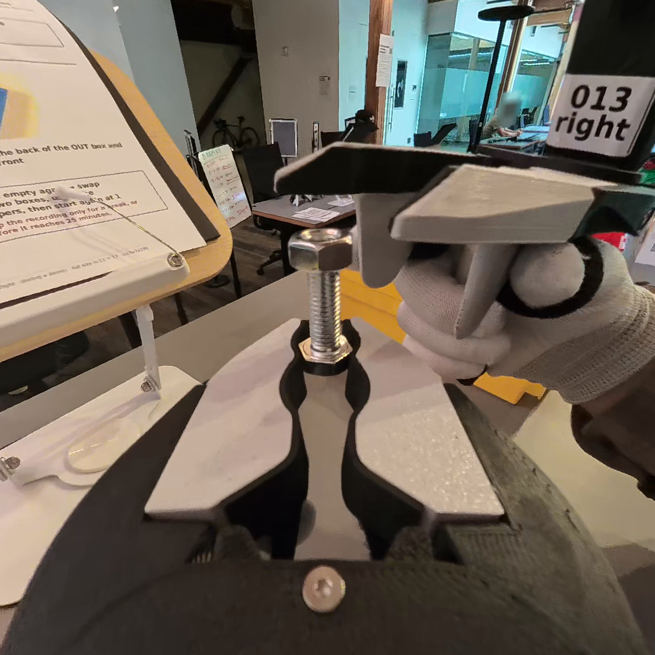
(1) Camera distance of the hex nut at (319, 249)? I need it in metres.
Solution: 0.087 m.
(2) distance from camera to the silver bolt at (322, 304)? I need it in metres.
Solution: 0.099 m.
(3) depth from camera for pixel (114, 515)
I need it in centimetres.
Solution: 5.9 cm.
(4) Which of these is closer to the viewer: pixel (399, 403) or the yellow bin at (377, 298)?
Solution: Pixel (399, 403).
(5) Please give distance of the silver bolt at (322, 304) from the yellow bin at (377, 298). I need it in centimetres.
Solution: 34.6 cm.
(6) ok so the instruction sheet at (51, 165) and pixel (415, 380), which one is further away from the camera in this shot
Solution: The instruction sheet at (51, 165).
